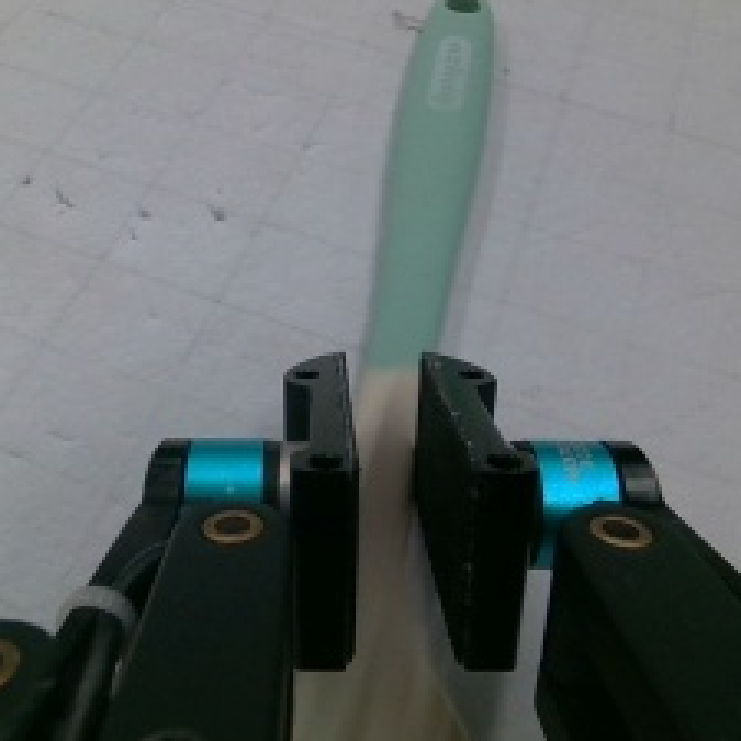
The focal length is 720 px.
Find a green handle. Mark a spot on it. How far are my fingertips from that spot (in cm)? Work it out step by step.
Where the fingertips would meet: pixel (378, 421), depth ≈ 11.2 cm
Green handle: pixel (442, 113), depth ≈ 14.9 cm
Ahead = object depth - fingertip depth = 14.9 - 11.2 = 3.7 cm
Right of the fingertips ≈ 1.7 cm
Down from the fingertips ≈ -6.2 cm
Total distance = sqrt(ahead^2 + right^2 + down^2) = sqrt(3.7^2 + 1.7^2 + (-6.2)^2) = 7.4 cm
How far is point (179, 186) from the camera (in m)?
0.141
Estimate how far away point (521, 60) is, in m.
0.164
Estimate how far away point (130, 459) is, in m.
0.112
